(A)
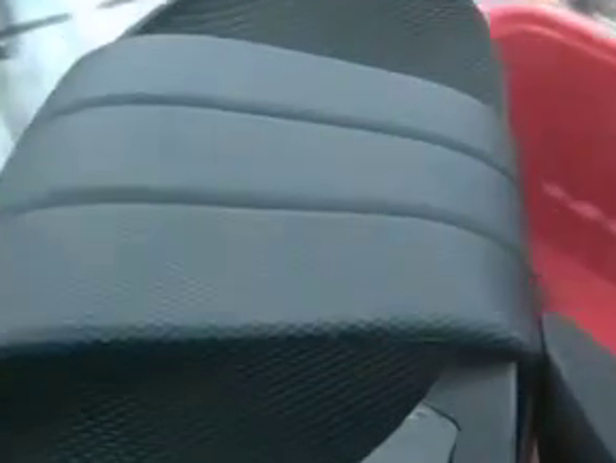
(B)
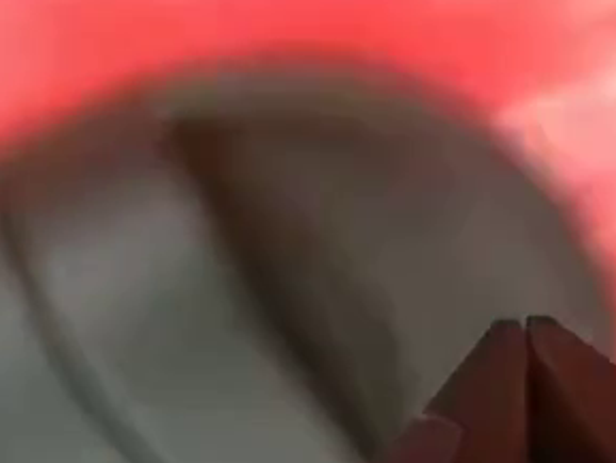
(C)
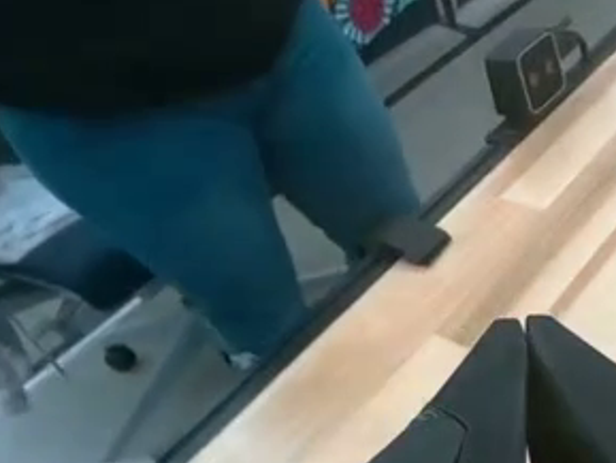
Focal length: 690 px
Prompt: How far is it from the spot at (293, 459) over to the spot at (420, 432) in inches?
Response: ~10 inches

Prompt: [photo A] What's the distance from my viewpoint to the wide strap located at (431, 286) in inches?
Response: Roughly 4 inches.

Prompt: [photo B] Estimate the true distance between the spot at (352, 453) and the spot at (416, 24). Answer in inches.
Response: About 3 inches.

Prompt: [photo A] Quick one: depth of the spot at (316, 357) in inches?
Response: It's 4 inches away.

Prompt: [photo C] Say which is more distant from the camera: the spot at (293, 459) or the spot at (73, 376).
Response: The spot at (73, 376) is further away.

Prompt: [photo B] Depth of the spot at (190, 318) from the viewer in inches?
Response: 5 inches.

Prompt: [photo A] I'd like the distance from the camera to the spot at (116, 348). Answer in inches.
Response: That's 4 inches.

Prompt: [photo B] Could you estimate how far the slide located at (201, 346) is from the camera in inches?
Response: 5 inches from the camera.

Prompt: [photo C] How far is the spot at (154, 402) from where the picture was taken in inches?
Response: About 61 inches from the camera.

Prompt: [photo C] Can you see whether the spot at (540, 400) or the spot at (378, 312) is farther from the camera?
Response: The spot at (378, 312) is more distant.

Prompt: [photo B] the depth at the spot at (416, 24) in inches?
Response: Its depth is about 5 inches.

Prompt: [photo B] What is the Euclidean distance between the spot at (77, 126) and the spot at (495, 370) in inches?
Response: Somewhere around 3 inches.

